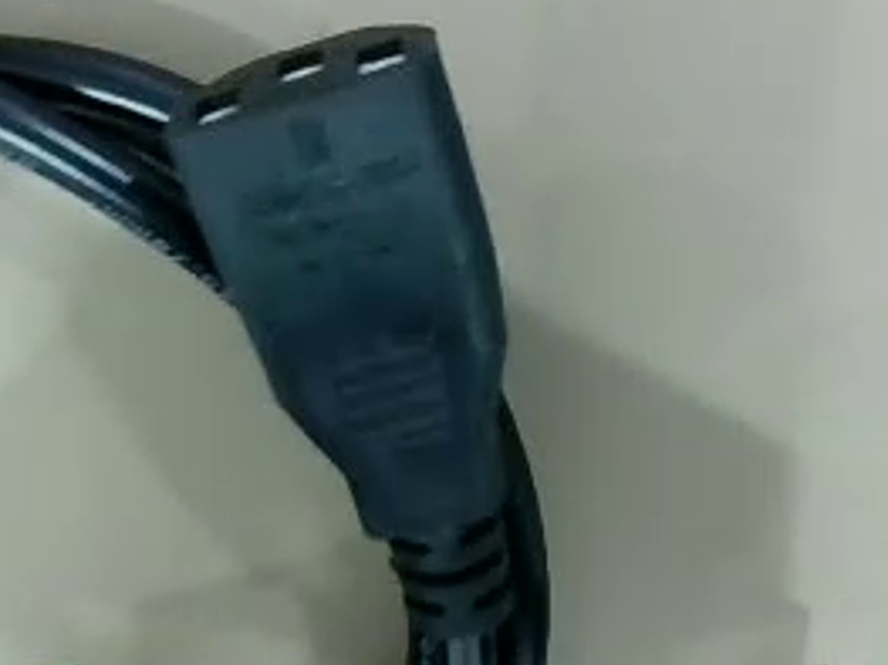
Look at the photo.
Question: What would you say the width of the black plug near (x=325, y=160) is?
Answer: 21mm

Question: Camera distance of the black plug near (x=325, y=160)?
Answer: 95mm

